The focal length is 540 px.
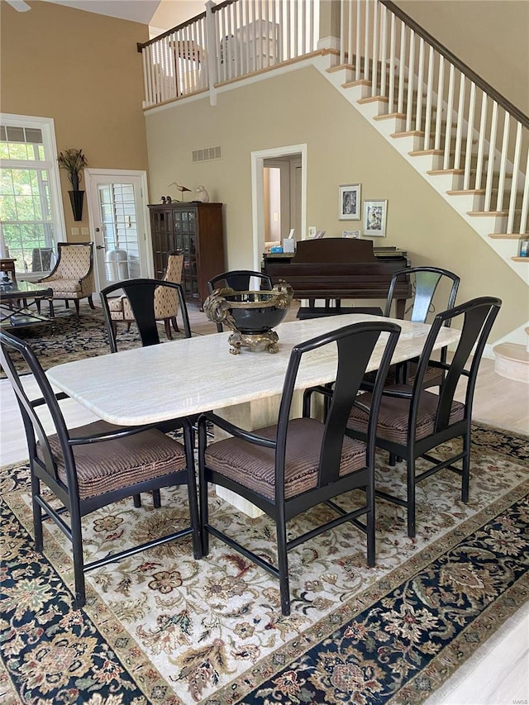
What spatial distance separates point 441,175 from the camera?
5105 millimetres

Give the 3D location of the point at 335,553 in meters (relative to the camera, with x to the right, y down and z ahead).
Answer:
(0.28, 0.81, 2.16)

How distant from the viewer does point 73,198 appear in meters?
8.34

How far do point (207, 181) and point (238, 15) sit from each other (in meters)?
2.20

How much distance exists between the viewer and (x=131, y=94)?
869 centimetres

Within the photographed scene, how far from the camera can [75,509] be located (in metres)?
1.80

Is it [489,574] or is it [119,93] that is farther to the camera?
[119,93]

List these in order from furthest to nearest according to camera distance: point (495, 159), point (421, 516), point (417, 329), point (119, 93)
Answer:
point (119, 93), point (495, 159), point (417, 329), point (421, 516)

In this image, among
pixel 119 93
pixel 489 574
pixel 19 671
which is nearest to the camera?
pixel 19 671

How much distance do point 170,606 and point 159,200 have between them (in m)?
8.11

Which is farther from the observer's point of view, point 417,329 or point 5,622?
point 417,329

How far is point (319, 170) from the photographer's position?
20.6ft

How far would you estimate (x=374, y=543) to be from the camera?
2057 mm

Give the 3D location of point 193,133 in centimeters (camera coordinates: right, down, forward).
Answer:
(-105, -326, 799)

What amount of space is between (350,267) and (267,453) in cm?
340

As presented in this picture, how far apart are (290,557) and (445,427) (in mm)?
876

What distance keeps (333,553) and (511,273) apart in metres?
3.62

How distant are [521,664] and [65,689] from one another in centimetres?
135

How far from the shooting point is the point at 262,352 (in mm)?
2330

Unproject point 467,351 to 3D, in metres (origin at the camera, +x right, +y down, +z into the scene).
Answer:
(0.85, 0.00, 2.24)

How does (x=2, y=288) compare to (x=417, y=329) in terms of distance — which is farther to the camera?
(x=2, y=288)

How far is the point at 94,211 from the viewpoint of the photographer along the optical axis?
8.66 meters

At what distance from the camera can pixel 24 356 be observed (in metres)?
1.68
